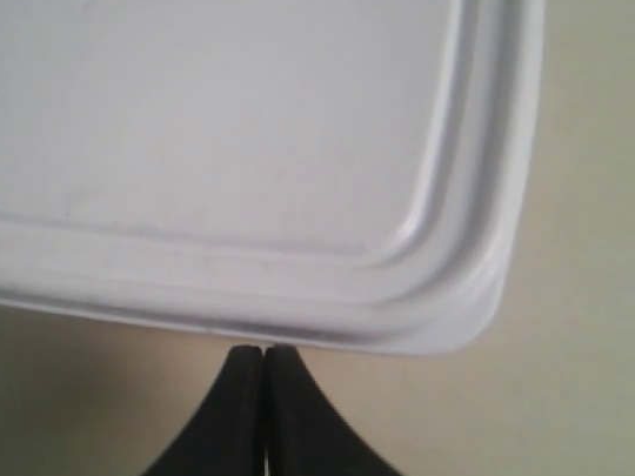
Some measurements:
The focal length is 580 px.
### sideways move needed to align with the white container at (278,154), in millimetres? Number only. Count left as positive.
-5

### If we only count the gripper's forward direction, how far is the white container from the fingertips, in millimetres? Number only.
60

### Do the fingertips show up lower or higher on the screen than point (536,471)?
higher

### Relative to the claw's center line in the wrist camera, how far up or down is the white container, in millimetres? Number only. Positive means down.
-35

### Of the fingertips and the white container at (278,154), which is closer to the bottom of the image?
the fingertips

